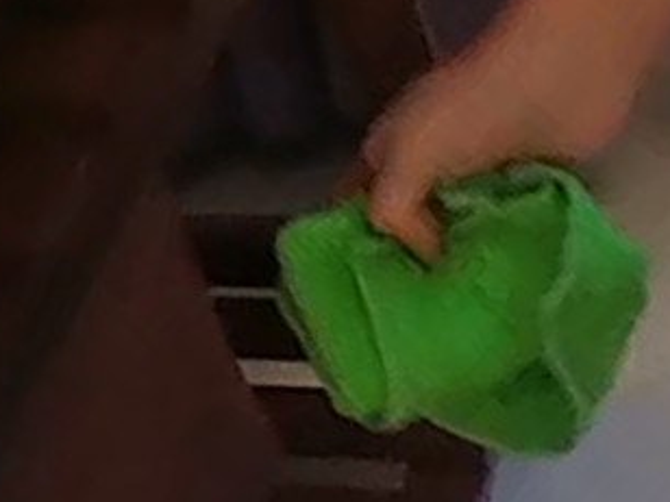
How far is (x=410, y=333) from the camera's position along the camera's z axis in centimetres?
48.1

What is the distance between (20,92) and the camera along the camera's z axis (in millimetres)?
408

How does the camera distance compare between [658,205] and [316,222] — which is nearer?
[316,222]

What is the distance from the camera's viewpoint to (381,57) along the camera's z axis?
3.286 ft

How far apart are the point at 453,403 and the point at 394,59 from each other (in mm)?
544

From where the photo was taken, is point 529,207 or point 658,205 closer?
point 529,207

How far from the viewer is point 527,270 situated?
1.631 ft

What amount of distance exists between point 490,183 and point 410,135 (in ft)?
0.138

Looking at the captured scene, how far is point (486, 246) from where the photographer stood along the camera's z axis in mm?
502

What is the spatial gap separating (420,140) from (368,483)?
23.7cm

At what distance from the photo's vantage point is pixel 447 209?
1.680 ft

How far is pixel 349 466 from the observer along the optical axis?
0.676 m

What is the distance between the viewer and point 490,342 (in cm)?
49.3

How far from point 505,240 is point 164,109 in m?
0.136

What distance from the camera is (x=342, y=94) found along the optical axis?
1.014 metres

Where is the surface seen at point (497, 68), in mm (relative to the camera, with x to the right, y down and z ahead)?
(55, -62, 476)

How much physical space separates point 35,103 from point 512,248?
7.00 inches

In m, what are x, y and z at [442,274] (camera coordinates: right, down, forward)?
(0.038, 0.008, 0.500)

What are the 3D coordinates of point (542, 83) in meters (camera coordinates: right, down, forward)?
(0.070, -0.056, 0.475)

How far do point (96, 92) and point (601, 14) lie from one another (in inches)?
6.59
